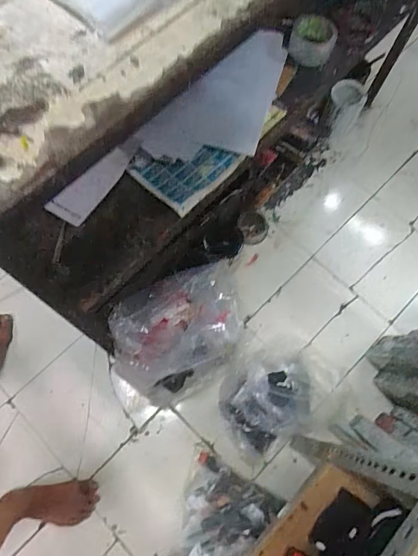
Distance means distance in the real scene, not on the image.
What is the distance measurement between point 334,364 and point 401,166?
0.68 metres

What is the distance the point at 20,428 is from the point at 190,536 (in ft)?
1.70

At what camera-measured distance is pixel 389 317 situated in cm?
117.9

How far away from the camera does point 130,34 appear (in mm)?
482

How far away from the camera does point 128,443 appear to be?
3.552 ft

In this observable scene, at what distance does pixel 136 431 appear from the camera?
42.94 inches

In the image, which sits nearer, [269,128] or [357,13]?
[269,128]

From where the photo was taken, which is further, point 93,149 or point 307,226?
point 307,226

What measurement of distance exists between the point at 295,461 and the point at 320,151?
0.92 m

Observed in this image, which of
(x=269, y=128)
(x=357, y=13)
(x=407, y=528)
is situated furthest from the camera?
(x=357, y=13)

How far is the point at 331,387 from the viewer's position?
1103 millimetres

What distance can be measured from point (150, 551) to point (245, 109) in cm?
105.6

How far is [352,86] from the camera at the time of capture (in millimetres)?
1265

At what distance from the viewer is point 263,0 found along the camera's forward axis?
531mm

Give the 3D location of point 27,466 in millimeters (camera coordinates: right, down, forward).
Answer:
(-460, 479, 1059)

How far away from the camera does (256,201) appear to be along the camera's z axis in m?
1.22

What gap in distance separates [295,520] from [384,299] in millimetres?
720

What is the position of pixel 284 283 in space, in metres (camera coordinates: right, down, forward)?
(0.222, 0.016, 1.221)

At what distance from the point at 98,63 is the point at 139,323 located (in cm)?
61.4

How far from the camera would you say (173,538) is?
1.00 m

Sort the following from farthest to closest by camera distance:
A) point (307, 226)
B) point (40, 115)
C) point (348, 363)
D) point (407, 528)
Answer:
1. point (307, 226)
2. point (348, 363)
3. point (40, 115)
4. point (407, 528)

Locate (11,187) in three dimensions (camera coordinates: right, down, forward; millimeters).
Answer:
(-200, -92, 422)

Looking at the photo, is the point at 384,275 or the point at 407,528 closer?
the point at 407,528
